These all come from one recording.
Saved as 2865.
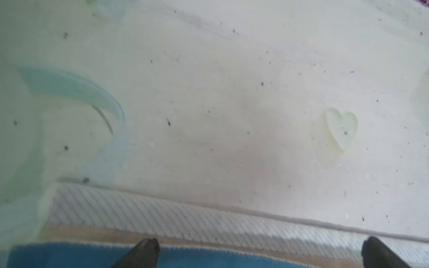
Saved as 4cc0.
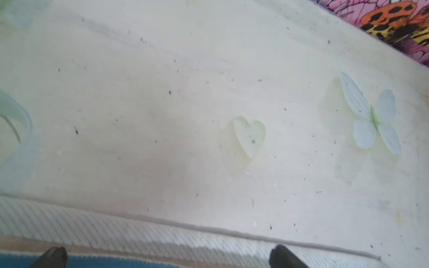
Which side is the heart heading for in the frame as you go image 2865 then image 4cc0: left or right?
left
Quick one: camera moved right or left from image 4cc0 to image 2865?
left
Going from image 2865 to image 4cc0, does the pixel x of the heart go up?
no
